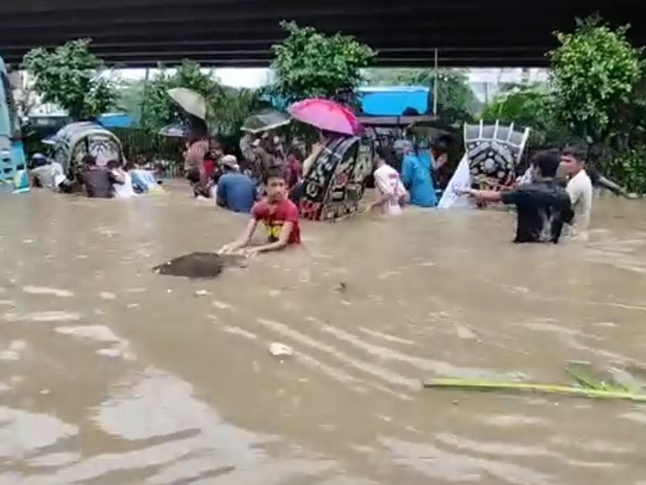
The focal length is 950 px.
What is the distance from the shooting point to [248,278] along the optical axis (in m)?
7.46

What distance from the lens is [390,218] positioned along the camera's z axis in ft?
38.3

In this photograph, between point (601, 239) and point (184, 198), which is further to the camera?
point (184, 198)

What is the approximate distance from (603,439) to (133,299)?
12.2ft

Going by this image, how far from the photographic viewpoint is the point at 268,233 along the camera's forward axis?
864cm

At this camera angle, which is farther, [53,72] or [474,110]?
[474,110]

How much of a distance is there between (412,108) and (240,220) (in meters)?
14.6

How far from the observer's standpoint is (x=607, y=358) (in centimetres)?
537

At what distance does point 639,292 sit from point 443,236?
3.38 metres

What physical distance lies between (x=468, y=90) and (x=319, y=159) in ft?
92.7

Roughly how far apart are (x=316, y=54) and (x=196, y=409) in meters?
16.1

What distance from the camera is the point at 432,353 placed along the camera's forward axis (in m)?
5.41

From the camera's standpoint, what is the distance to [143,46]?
32369 millimetres

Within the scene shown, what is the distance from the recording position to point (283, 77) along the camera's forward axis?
19.9 meters

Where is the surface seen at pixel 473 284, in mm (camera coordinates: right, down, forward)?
(1188, 334, 7533)

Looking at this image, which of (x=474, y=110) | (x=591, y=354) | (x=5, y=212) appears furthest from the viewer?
(x=474, y=110)

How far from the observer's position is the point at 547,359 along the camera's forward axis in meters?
5.31

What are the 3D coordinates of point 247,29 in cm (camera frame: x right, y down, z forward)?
(-218, -614, 2739)

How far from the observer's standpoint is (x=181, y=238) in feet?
33.2

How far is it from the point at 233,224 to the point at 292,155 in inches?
190

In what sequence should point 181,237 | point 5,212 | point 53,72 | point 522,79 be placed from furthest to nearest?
point 522,79, point 53,72, point 5,212, point 181,237

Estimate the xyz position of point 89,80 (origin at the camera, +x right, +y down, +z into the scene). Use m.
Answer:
(-5.63, -3.90, 22.79)

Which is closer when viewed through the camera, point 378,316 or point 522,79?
point 378,316
